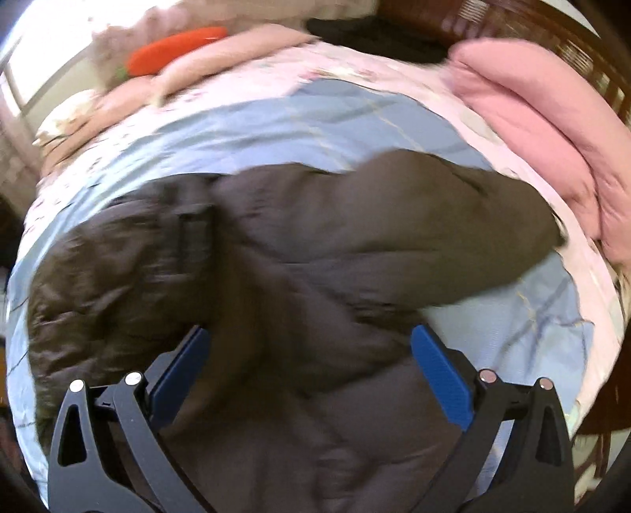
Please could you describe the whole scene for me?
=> A dark brown puffy garment is spread over a bed with light blue and pale pink patterned covers. Behind it are an orange item, some pinkish-beige pillows or cloths, a black item and a folded pink quilt, near a dark wooden headboard. Two black gripper fingers with blue pads reach in from the bottom of the view.
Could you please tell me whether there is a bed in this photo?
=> Yes, there is.
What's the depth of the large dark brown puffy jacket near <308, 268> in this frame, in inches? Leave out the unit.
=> 8.8
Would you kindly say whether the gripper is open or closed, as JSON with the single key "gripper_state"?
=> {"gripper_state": "open"}
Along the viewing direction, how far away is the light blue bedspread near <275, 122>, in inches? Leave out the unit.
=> 16.1
